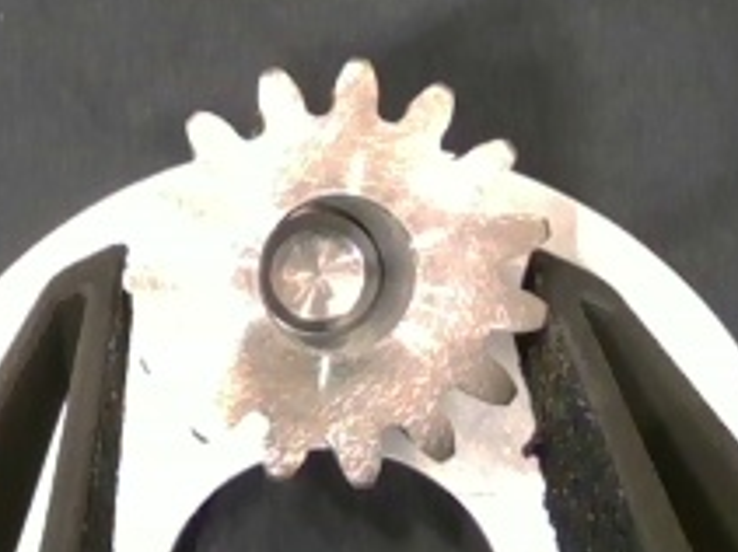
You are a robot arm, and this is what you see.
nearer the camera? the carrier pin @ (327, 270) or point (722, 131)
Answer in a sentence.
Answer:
In the comparison between the carrier pin @ (327, 270) and point (722, 131), the closer to the camera is the carrier pin @ (327, 270).
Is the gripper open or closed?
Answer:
Open, fingers apart
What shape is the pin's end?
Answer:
Round
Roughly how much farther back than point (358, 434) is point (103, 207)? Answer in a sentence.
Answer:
With point (358, 434) set to zero depth, point (103, 207) sits at 4.9 cm.
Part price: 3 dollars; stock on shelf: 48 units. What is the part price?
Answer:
The part price is 3 dollars.
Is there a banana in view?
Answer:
No, there is no banana in view.
